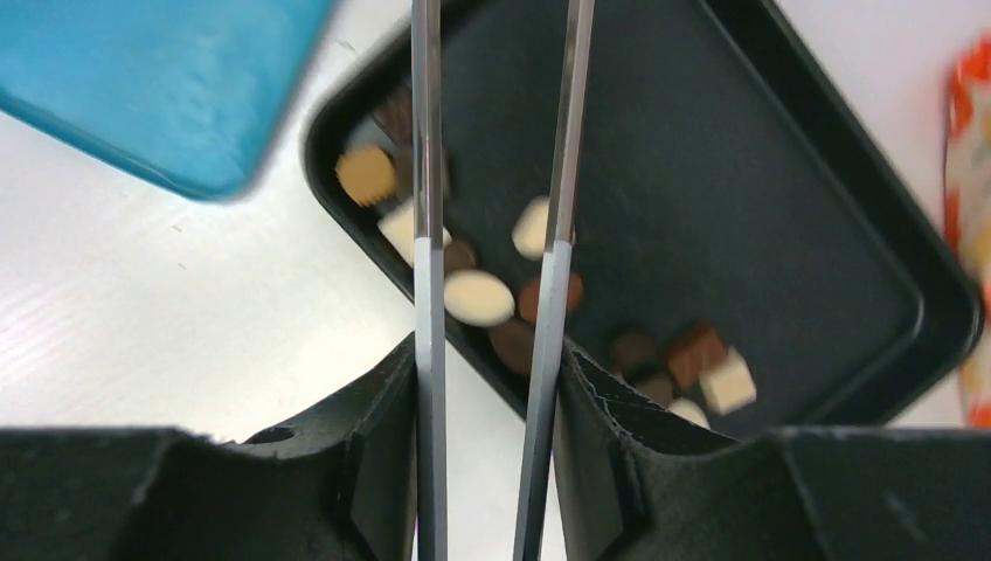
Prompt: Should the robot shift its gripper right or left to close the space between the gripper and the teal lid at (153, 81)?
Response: Left

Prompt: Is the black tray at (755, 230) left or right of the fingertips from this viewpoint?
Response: Right

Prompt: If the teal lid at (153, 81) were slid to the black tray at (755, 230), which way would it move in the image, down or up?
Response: Down

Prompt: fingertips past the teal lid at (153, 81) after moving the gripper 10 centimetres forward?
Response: No

